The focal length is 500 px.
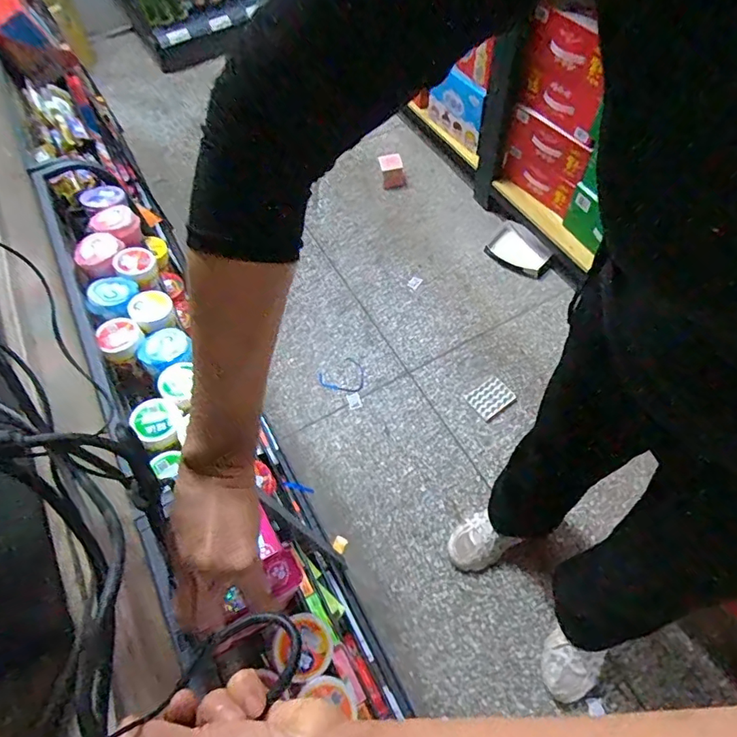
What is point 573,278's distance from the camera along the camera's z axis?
5.200 ft

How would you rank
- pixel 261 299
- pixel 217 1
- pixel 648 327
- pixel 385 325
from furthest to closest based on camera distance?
pixel 217 1 > pixel 385 325 > pixel 648 327 > pixel 261 299

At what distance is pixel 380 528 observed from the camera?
1.22 meters

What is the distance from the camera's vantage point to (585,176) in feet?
4.53

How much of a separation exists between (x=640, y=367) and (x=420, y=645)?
2.399ft

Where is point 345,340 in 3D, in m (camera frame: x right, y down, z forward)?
(-0.070, -0.084, 1.511)

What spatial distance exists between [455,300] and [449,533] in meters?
0.70

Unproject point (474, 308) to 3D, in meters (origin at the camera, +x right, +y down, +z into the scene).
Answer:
(0.321, -0.182, 1.525)

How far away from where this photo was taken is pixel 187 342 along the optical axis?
621 mm

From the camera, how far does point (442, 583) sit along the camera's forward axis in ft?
3.75

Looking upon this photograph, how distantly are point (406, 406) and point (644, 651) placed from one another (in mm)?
754

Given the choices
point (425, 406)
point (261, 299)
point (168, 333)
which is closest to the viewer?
point (261, 299)

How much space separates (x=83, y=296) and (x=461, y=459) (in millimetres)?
936

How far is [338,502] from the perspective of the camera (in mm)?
1261

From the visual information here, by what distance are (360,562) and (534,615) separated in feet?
1.31

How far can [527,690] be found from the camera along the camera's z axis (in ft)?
3.38

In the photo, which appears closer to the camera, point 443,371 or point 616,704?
point 616,704

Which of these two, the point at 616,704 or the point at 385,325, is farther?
the point at 385,325

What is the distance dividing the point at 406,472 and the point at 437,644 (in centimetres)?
39.2

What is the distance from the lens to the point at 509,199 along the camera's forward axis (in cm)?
163.7

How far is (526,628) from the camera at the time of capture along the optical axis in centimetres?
109.0

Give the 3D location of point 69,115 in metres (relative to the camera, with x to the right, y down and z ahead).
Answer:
(-0.593, -0.502, 0.996)

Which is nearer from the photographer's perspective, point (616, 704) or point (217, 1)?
point (616, 704)
